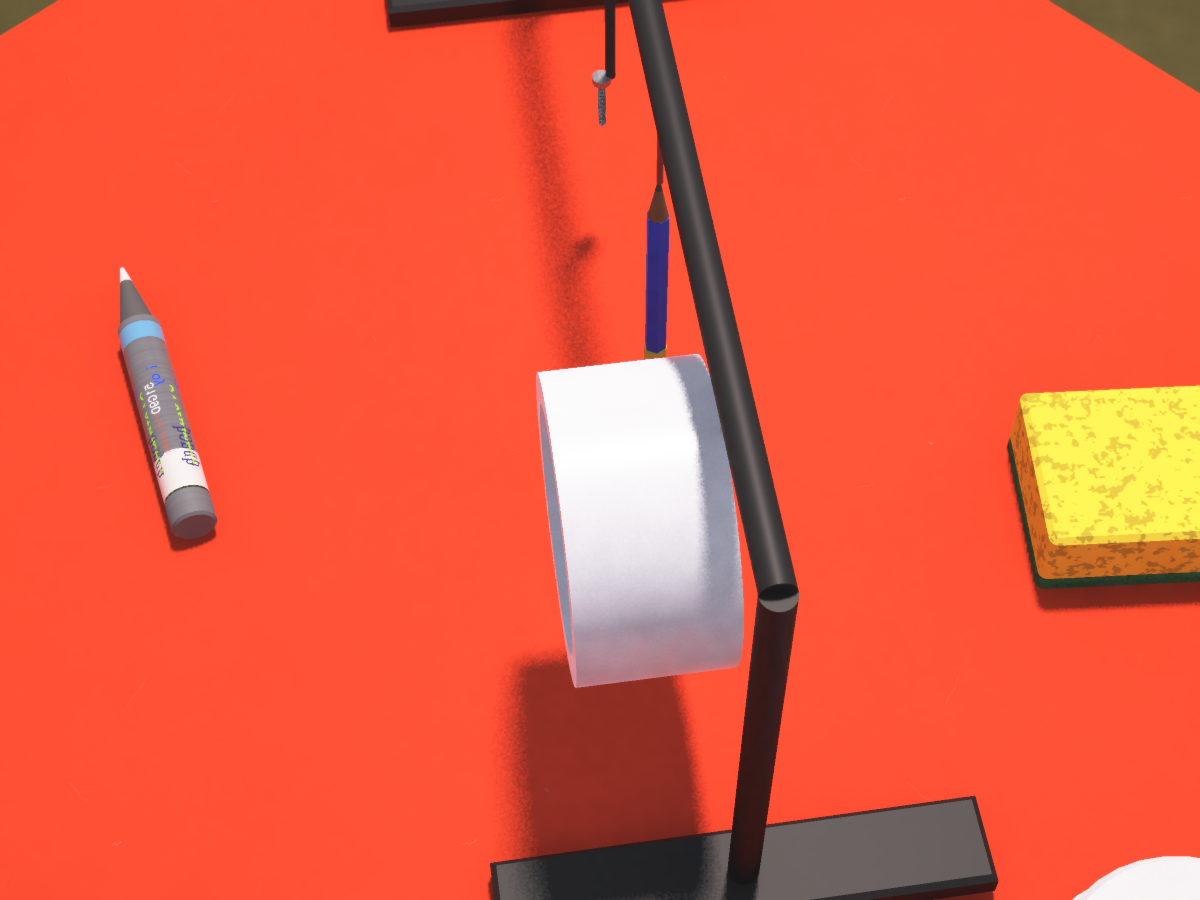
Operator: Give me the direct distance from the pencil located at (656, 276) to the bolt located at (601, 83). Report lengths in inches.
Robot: 4.4 inches.
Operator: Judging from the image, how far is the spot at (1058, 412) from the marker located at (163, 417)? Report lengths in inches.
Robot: 12.8 inches.
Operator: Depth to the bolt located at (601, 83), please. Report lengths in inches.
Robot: 29.0 inches.
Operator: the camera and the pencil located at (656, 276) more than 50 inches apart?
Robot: Nope.
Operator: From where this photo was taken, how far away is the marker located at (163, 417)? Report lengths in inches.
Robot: 28.7 inches.
